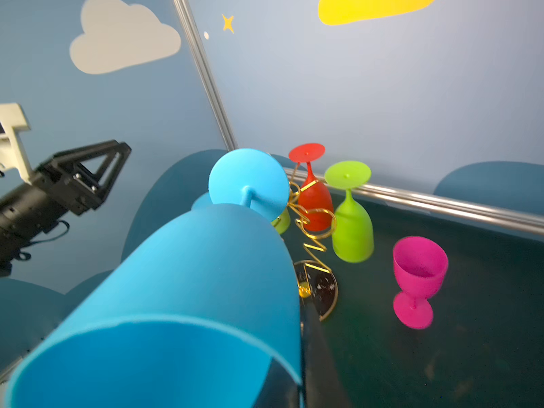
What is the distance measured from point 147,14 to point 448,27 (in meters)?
0.80

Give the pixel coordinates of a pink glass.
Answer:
[419, 269]

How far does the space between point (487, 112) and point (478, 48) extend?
123 millimetres

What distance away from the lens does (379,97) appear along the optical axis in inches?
21.06

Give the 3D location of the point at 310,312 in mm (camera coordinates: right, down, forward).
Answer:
(16, 41, 94)

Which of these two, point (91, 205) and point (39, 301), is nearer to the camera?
point (91, 205)

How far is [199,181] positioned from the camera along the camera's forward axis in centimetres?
95.1

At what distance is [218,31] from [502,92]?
0.76 meters

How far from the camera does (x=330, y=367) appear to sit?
0.07 m

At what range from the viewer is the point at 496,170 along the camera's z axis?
47.2 cm

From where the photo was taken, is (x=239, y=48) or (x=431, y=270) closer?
(x=431, y=270)

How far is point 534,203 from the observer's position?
465mm

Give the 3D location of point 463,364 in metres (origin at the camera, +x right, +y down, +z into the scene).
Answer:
(0.335, 0.262, 0.388)

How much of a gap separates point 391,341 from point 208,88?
0.92 metres

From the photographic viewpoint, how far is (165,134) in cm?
81.3

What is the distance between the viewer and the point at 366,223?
1.322 feet

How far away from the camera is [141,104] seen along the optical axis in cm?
73.8

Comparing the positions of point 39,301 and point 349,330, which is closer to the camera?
point 349,330
